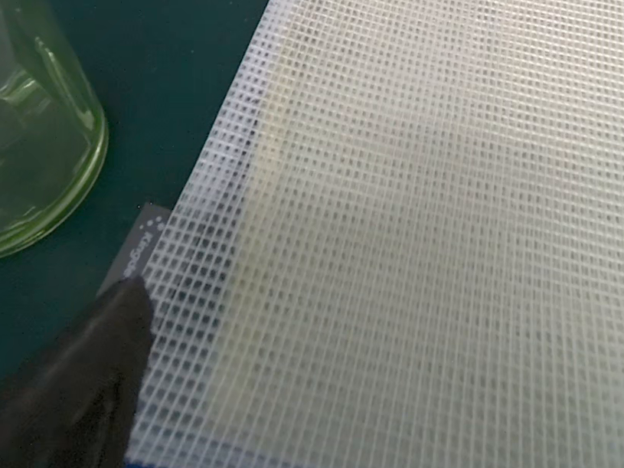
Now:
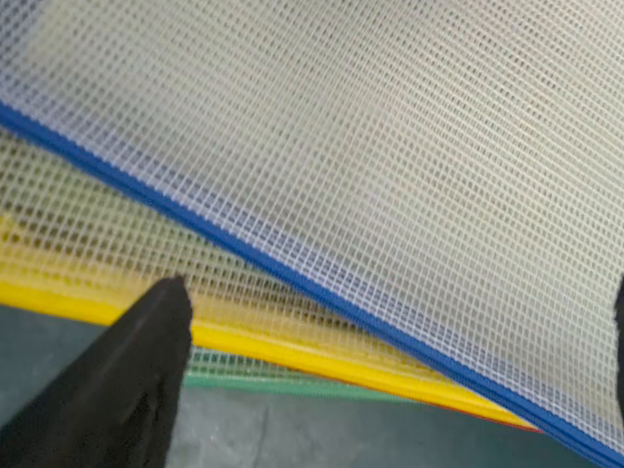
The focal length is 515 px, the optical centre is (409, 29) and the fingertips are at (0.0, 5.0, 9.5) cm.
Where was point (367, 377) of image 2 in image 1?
out of view
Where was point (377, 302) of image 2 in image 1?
out of view
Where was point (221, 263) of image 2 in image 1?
out of view
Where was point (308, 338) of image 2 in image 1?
out of view
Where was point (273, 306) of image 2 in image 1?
out of view
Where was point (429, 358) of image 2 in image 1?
out of view
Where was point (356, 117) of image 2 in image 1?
[577, 327]
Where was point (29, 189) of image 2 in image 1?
out of view
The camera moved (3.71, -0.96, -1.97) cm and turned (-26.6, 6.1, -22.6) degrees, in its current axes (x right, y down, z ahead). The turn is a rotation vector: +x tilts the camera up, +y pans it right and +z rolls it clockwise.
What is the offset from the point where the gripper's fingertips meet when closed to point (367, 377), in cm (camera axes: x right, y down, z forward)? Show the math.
In image 1: out of view, so can't triangulate
Depth by eye ~ 16.6 cm
Right of the camera ~ -1.4 cm
Down from the camera ~ 10.5 cm
From the fingertips = (right, down, depth) - fingertips = (-1.4, 10.5, 16.6) - (0.0, 5.0, 9.5) = (-1.4, 5.5, 7.1) cm
Between the fingers? no
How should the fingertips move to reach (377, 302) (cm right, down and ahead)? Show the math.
In image 1: out of view, so can't triangulate
Depth by eye ~ 17.7 cm
Right of the camera ~ -1.1 cm
Down from the camera ~ 8.8 cm
From the fingertips = (right, down, depth) - fingertips = (-1.1, 8.8, 17.7) - (0.0, 5.0, 9.5) = (-1.1, 3.8, 8.2) cm
Between the fingers? no
